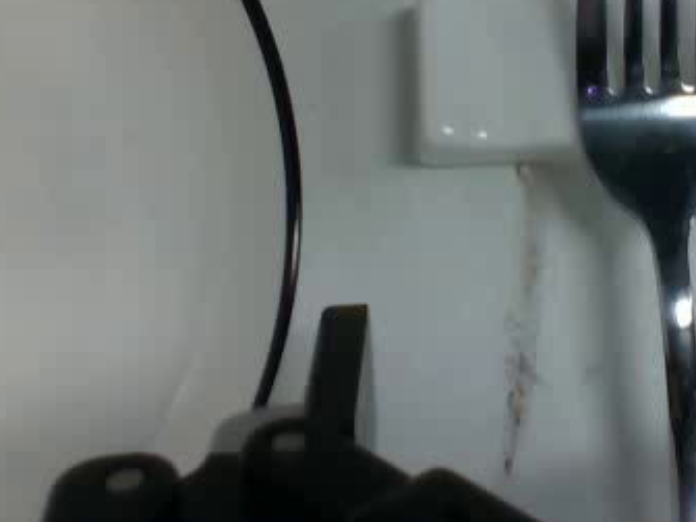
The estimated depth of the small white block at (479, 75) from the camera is 9.1 inches.
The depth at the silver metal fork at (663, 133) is 8.6 inches.
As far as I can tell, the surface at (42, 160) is 9.6 inches from the camera.
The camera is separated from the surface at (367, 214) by 9.6 inches.
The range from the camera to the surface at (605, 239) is 9.5 inches.
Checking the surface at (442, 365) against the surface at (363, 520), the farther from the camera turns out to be the surface at (442, 365).
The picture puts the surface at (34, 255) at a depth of 9.5 inches.
